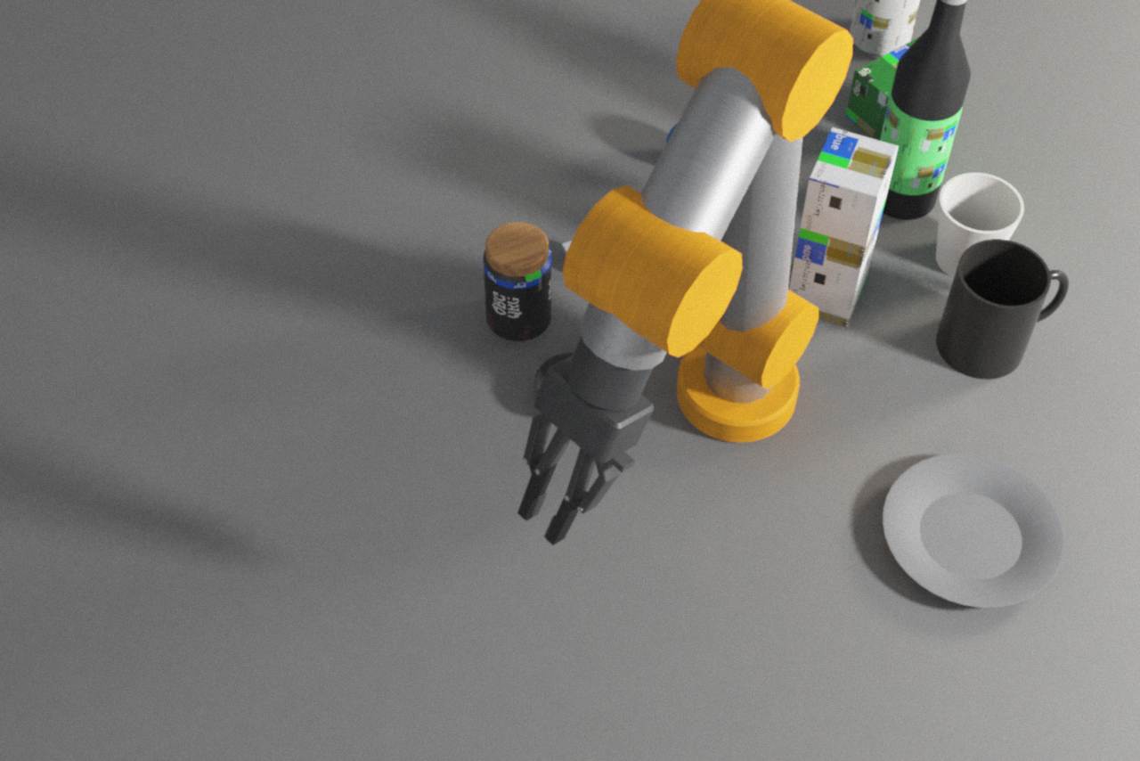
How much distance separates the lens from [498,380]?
5.374ft

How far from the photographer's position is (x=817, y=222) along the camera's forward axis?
1.583m

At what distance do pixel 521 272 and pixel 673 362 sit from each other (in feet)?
0.637

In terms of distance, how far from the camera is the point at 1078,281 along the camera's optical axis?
1727mm

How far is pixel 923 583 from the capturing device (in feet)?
4.852

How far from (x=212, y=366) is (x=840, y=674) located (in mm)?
704

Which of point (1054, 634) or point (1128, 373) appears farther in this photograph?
point (1128, 373)

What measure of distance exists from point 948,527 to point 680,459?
265 millimetres

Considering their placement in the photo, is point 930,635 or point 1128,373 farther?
point 1128,373

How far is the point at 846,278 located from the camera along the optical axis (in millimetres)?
1628

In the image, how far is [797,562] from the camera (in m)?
1.510

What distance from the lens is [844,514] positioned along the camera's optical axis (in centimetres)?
154.3

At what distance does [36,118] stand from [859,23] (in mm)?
981

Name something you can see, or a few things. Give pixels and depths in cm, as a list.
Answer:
- jar (517, 282): 158.7 cm
- plate (973, 530): 152.9 cm

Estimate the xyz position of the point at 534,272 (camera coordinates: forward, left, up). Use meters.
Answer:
(1.586, 0.035, 0.108)

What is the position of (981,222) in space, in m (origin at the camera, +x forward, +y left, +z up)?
(1.736, -0.449, 0.172)

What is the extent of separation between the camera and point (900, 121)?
167.7 centimetres

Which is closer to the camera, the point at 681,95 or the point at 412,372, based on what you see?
the point at 412,372
